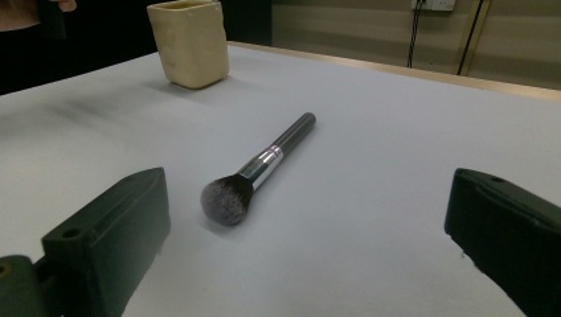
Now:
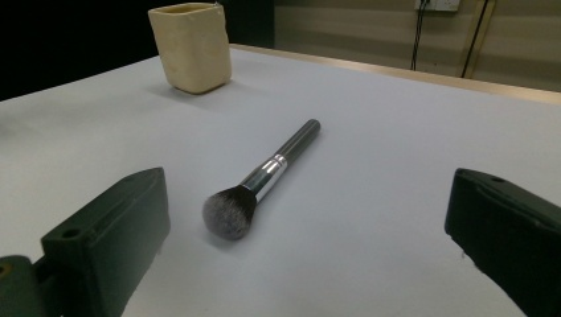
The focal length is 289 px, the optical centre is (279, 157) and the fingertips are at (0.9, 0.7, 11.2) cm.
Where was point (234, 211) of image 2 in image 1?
[232, 198]
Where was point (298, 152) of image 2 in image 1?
[294, 143]
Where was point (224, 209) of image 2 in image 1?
[222, 195]
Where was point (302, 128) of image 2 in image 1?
[298, 121]
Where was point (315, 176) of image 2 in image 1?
[310, 166]
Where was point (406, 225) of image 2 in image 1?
[402, 216]
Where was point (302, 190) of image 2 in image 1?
[297, 180]
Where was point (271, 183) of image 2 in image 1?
[268, 172]
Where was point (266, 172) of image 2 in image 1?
[262, 162]
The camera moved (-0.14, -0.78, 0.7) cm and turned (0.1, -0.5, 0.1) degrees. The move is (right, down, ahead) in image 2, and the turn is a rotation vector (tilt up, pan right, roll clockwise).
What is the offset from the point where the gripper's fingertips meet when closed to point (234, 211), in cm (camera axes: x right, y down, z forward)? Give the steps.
Same point in image 1: (232, 198)
Lens distortion: small, but there's too little parallax to triangulate reliably
Depth ≈ 19.1 cm
Right of the camera = (x − centre x) × depth / focal length = (234 − 279) × 19.1 / 289 = -3.0 cm
Down from the camera = (y − centre y) × depth / focal length = (211 − 157) × 19.1 / 289 = 3.6 cm
From the fingertips = (right, down, depth) − fingertips = (-3.0, 3.6, 19.1) − (0.9, 0.7, 11.2) = (-3.9, 2.9, 7.9) cm
Would closing now pinch that exact spot? no
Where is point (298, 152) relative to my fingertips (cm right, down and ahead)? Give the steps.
Same point in image 1: (294, 143)
Lens distortion: small
With the camera's turn undone = (294, 143) rotated by (-0.1, 0.5, -0.1) degrees = (297, 143)
Disparity in y = 143 − 152 = -9 px, too small to triangulate
Depth ≈ 26.7 cm
Right of the camera = (x − centre x) × depth / focal length = (298 − 279) × 26.7 / 289 = 1.8 cm
Down from the camera = (y − centre y) × depth / focal length = (152 − 157) × 26.7 / 289 = -0.5 cm
From the fingertips = (right, down, depth) − fingertips = (1.8, -0.5, 26.7) − (0.9, 0.7, 11.2) = (0.9, -1.2, 15.5) cm
Would closing now pinch that exact spot? no
